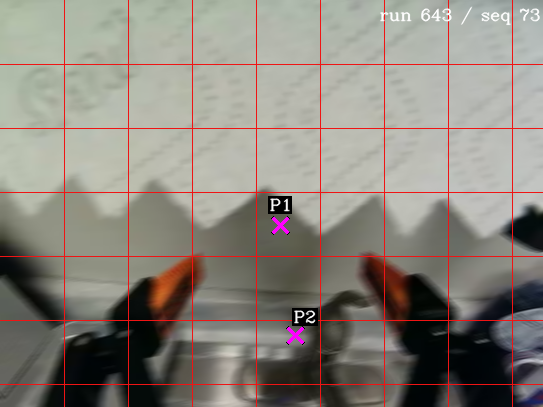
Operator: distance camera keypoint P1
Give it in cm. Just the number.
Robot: 31
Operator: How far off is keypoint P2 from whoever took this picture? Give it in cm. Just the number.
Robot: 41
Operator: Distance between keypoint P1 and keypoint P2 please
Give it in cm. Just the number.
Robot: 26
